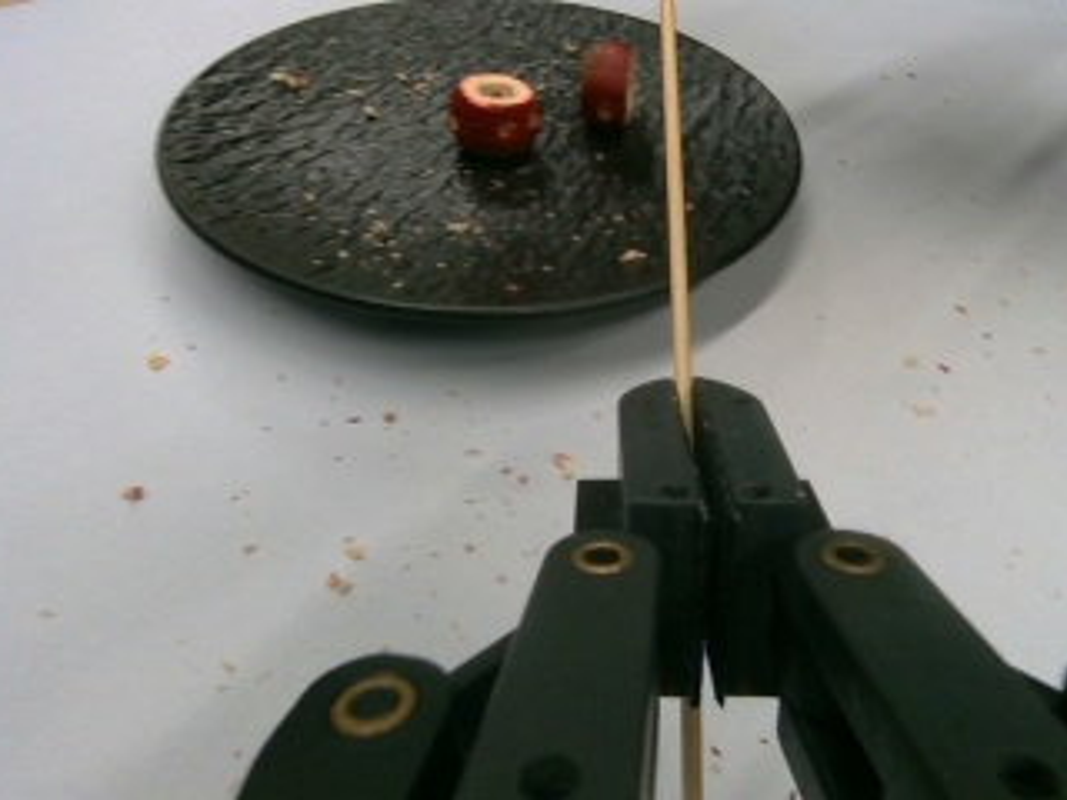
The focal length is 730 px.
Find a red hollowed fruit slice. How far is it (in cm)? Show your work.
Position in the image: (495, 108)
Opposite edges: (451, 115), (541, 115)
Apparent span = 541 - 451 = 90 px
True span ≈ 3.0 cm
Distance from the camera = focal length * true span / apparent span = 730 * 3.0 / 90 = 24.3 cm
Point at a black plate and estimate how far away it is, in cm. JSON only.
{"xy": [321, 181], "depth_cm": 22.8}
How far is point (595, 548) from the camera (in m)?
0.073
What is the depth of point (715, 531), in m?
0.082
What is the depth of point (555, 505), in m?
0.169
